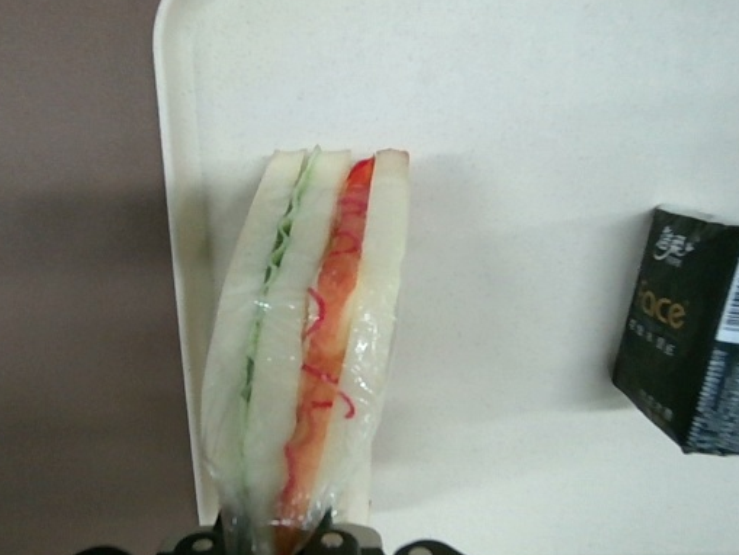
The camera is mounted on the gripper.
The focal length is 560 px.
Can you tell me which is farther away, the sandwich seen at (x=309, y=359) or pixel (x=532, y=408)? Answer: pixel (x=532, y=408)
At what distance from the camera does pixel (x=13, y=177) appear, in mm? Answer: around 211mm
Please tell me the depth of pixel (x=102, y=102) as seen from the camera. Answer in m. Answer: around 0.206m
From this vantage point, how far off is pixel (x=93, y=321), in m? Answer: around 0.225m
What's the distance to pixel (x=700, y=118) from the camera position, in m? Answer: around 0.213m
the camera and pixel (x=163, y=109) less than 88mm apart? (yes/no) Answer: no
